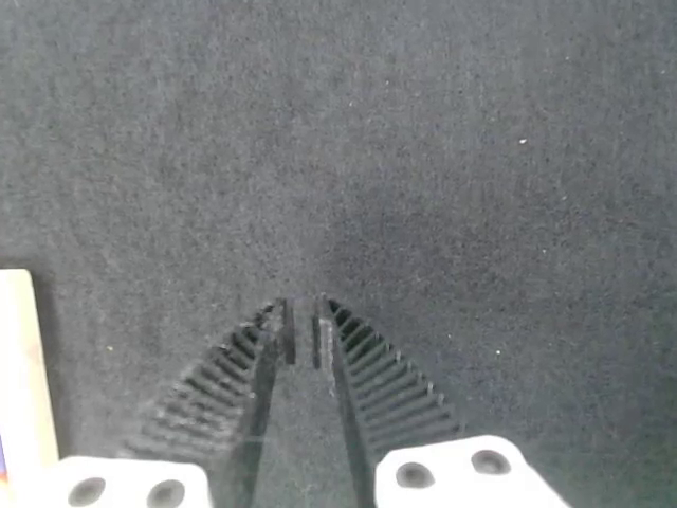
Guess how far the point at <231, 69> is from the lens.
Around 13.5cm.
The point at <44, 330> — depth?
Approximately 14.4cm.
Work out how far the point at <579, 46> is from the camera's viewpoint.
I'd estimate 13.3cm.
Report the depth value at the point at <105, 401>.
It's about 14.6cm away.
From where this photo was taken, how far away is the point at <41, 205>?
That's 14.0cm.
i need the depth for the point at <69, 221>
I'd say 14.0cm.
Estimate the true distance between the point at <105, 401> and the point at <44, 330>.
I get 2.8cm.
